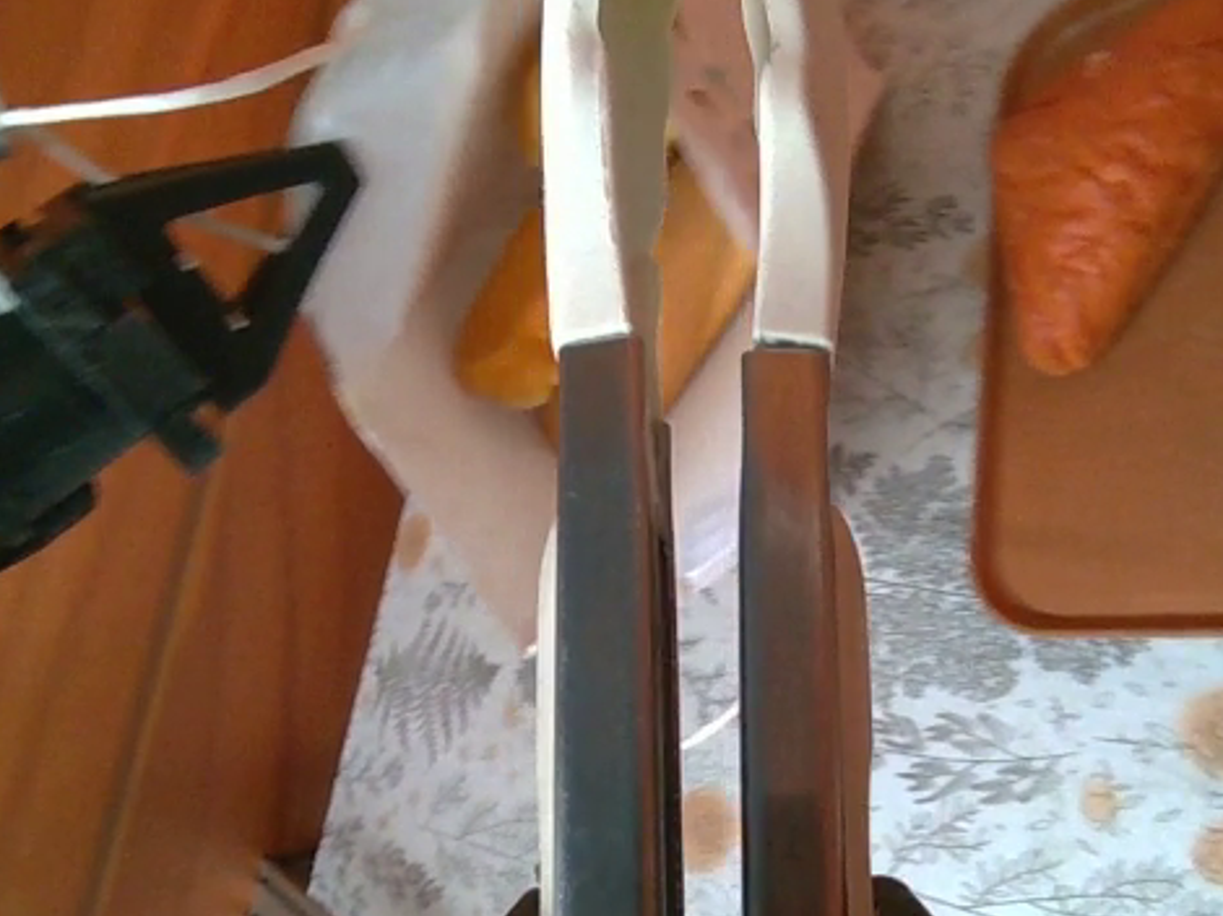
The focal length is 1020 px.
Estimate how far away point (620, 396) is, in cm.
8.3
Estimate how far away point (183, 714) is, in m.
0.743
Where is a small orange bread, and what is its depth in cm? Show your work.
Location: (1109, 165)
Opposite edges: (1037, 92), (1204, 203)
Apparent size = √((1204 − 1037)² + (203 − 92)²) = 201 px
True size ≈ 7.4 cm
Depth = focal length × true size / apparent size = 1020 × 7.4 / 201 = 37.6 cm
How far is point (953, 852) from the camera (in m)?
0.387
